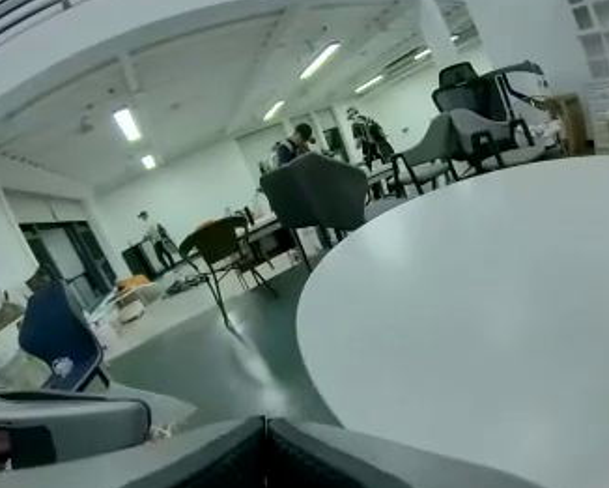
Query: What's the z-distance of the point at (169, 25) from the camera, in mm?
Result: I'd estimate 2186 millimetres.
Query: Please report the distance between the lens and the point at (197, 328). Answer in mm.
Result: Close to 2282 millimetres.
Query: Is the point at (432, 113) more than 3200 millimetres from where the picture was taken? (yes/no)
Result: yes
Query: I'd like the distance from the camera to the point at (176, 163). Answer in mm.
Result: It's about 5889 millimetres away.
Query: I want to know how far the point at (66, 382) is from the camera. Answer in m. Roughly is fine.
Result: Roughly 0.92 metres from the viewpoint.
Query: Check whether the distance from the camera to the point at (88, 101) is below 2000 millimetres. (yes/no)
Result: no
